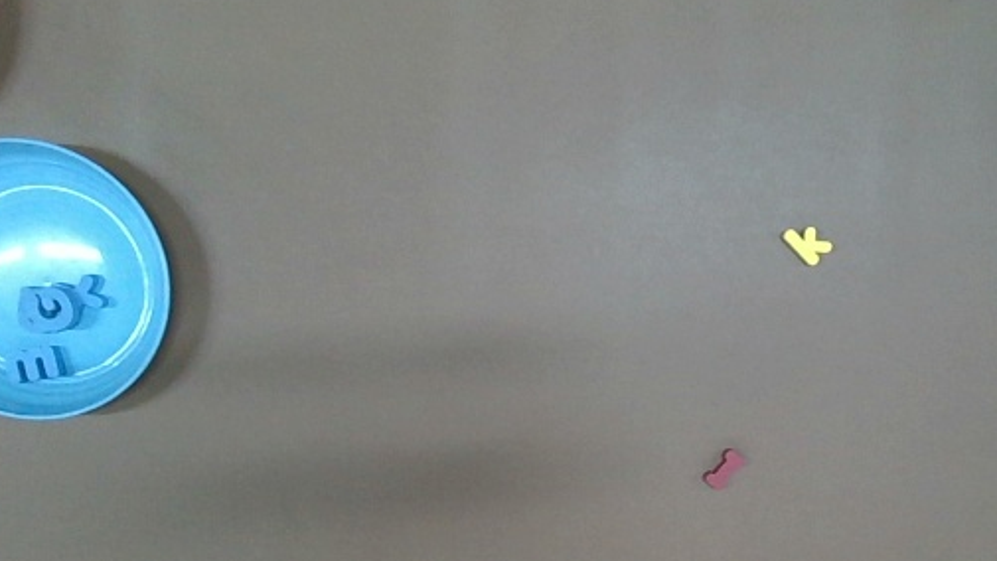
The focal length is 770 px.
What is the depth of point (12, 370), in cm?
55.8
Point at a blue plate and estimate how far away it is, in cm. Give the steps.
Pixel: (70, 265)
Opposite edges: (70, 151), (70, 415)
Span in the image = 415 - 151 = 264 px
Real span ≈ 18.8 cm
Depth = focal length * real span / span in the image = 770 * 18.8 / 264 = 54.8 cm
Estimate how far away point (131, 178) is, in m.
0.549
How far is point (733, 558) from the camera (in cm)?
60.9
